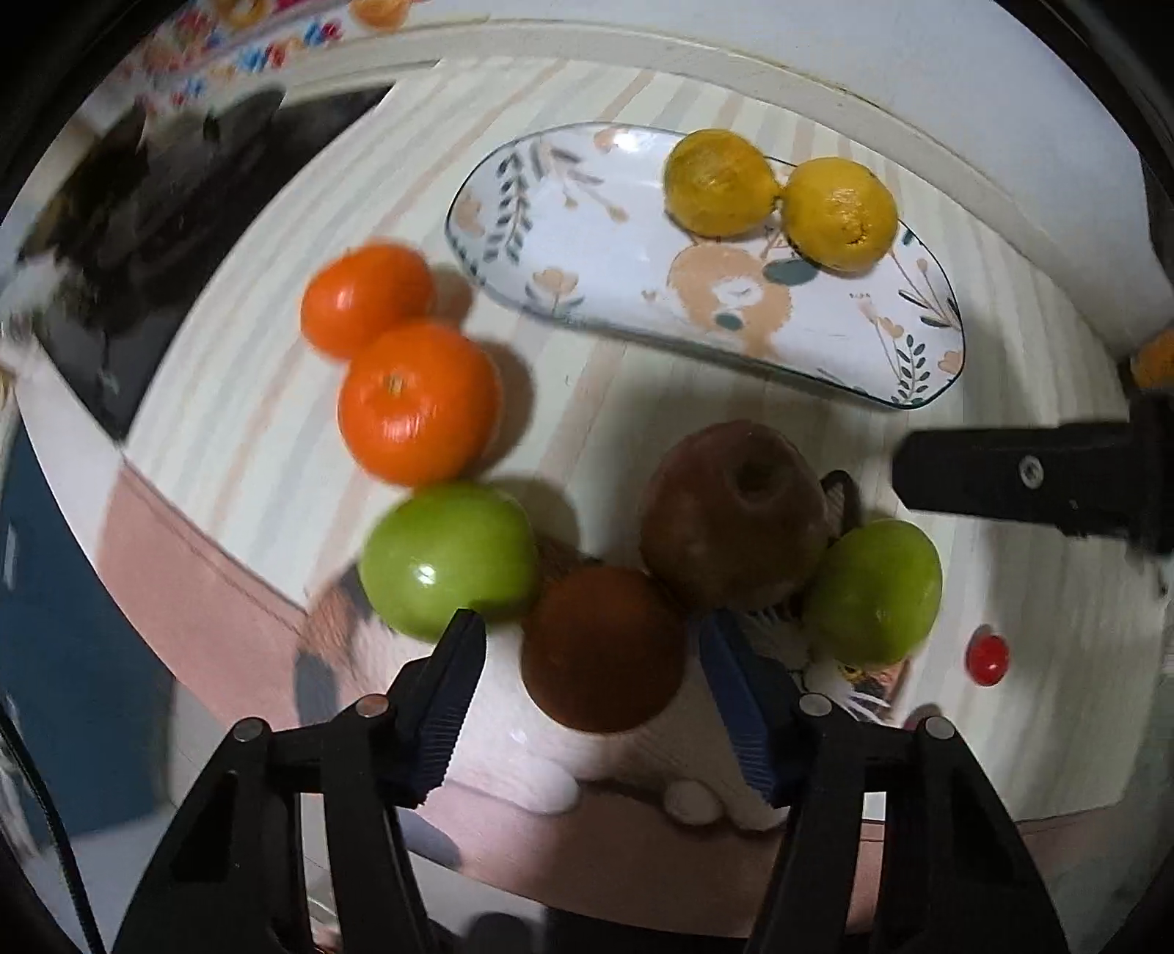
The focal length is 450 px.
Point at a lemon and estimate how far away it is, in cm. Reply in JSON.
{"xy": [723, 187], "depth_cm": 16.0}
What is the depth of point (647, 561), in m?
0.138
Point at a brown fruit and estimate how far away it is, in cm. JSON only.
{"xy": [605, 641], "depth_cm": 11.6}
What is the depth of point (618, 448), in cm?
18.4
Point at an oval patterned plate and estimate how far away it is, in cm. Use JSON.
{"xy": [560, 223], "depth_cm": 20.3}
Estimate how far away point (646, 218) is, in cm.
20.5
